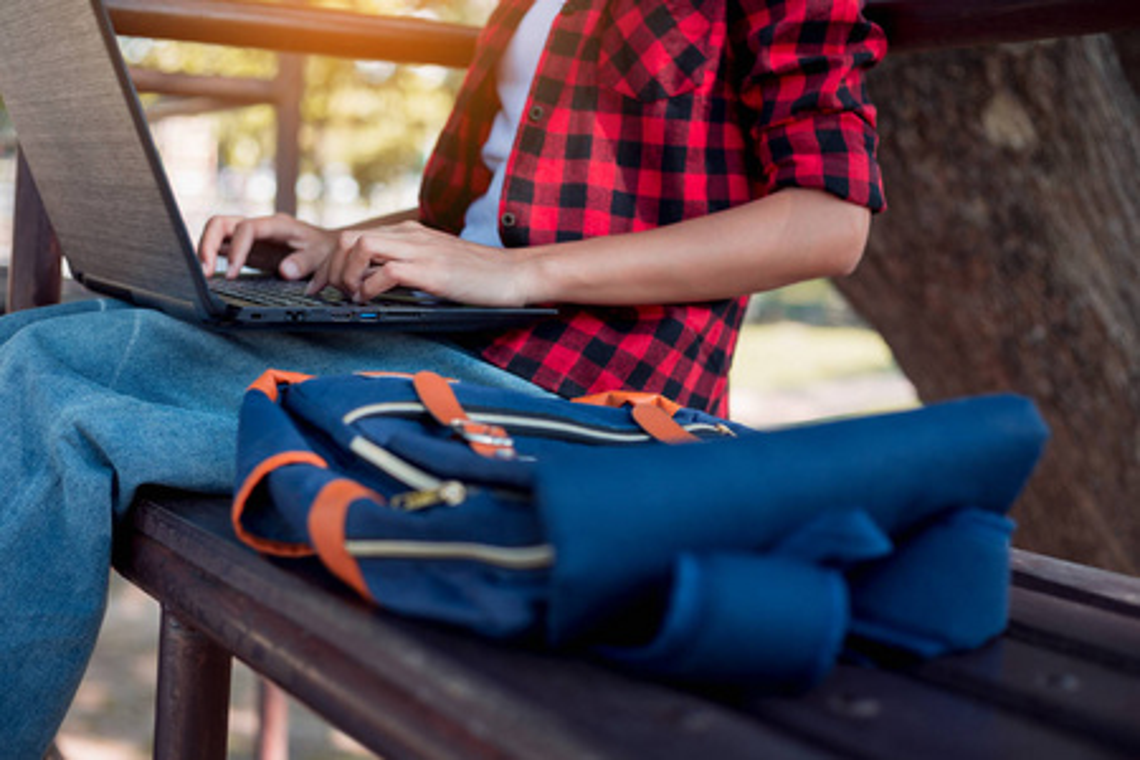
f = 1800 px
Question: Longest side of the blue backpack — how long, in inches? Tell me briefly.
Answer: 15.4 inches or so.

